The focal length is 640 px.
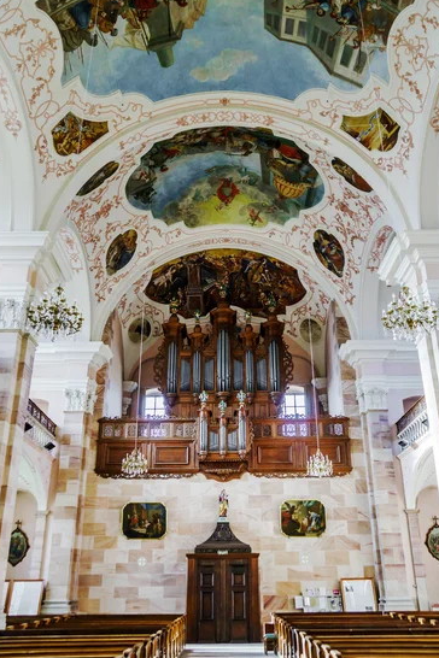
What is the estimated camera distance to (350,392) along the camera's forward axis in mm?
17732

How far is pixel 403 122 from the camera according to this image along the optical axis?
11.6 metres

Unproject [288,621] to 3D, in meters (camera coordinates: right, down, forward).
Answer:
(1.18, 4.95, 10.99)

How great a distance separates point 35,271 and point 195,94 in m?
4.81

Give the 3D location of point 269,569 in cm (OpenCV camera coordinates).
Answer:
(126, 604, 1626)

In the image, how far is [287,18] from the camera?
11.1 m

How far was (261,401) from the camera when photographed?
1876 centimetres

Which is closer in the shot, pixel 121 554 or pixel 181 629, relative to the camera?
pixel 181 629

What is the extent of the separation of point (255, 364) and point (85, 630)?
1074cm

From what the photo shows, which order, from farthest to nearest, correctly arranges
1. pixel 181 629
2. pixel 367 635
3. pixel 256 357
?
pixel 256 357
pixel 181 629
pixel 367 635

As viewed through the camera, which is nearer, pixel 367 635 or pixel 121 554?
pixel 367 635

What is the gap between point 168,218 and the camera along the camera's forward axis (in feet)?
56.2

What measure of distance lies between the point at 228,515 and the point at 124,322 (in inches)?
273

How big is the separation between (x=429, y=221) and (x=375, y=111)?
7.64 ft

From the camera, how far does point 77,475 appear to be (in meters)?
16.2

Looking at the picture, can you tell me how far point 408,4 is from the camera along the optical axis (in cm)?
1010

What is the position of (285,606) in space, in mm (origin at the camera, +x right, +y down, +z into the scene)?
(1608, 6791, 15843)

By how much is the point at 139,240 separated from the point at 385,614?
10636 mm

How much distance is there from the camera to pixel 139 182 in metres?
15.3

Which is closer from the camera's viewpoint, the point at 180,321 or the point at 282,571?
the point at 282,571

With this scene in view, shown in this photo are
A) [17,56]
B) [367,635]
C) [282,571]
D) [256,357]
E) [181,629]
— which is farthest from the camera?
[256,357]

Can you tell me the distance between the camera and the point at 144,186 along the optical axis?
15.5 meters

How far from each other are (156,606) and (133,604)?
1.88 feet
